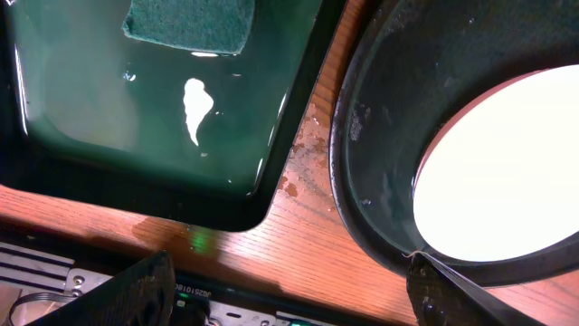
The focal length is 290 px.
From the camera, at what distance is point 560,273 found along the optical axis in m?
0.304

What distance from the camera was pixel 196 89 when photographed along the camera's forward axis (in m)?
0.201

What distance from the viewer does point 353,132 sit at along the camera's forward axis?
0.224 meters

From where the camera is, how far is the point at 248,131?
0.721 ft

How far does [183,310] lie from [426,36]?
314 millimetres

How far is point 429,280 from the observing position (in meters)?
0.083

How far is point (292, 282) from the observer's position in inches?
12.72

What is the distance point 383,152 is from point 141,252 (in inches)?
9.63

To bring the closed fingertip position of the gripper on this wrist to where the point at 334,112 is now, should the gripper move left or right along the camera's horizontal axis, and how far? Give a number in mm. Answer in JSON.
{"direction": "right", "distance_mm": 31}

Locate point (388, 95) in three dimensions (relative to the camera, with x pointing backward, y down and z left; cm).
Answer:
(-21.1, -4.9, -7.0)

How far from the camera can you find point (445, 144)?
0.761 feet

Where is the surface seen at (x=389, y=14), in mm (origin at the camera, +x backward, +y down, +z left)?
(-181, -92, -61)

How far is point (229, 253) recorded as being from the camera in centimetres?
29.4

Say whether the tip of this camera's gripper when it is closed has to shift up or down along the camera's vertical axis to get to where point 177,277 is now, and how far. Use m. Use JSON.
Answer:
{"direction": "down", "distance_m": 0.080}

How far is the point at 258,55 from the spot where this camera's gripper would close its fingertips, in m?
0.144

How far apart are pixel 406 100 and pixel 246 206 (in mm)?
148

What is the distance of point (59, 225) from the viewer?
26.2 cm

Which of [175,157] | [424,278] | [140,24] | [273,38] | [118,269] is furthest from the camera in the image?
[118,269]

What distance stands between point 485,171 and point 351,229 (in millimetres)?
124

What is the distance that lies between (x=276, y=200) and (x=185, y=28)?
0.156 metres

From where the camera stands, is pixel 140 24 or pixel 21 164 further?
pixel 21 164

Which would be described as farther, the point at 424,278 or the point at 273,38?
the point at 273,38

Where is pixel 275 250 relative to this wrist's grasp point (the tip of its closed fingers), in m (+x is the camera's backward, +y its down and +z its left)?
(-0.200, 0.053, 0.015)

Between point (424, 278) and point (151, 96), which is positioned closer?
point (424, 278)

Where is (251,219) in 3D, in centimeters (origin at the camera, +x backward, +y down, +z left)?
(-22.8, 4.3, 3.1)

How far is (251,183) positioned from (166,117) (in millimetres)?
82

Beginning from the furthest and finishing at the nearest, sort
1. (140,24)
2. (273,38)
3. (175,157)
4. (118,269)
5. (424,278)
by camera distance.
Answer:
(118,269) → (175,157) → (273,38) → (140,24) → (424,278)
